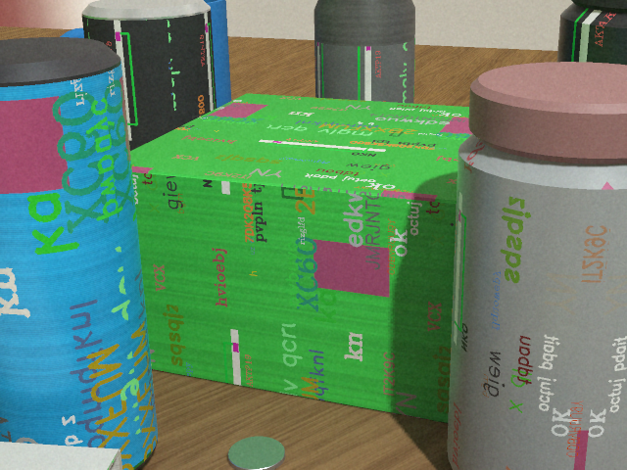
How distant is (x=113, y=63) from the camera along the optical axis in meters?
0.248

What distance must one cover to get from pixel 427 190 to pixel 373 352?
0.061 meters

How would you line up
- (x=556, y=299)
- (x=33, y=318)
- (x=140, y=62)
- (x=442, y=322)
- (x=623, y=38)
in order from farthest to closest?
(x=140, y=62)
(x=623, y=38)
(x=442, y=322)
(x=33, y=318)
(x=556, y=299)

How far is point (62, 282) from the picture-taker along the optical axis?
0.249m

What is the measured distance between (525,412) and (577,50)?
0.612 feet

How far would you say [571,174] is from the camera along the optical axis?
221 mm

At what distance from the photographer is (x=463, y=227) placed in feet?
0.814

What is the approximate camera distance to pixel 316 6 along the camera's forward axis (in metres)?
0.486

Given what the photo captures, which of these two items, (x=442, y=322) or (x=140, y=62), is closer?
(x=442, y=322)

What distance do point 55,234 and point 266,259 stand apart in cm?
8.9

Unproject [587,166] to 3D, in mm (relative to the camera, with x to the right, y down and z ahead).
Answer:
(67, -17, 221)

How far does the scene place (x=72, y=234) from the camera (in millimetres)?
247

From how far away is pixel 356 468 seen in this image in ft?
0.950

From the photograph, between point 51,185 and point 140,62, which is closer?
point 51,185

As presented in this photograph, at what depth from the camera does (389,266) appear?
0.298 meters

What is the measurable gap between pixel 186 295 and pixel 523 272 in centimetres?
14.3

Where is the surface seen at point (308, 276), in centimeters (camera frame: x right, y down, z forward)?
(-0.2, 1.4, 31.1)

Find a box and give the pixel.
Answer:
[305,249]
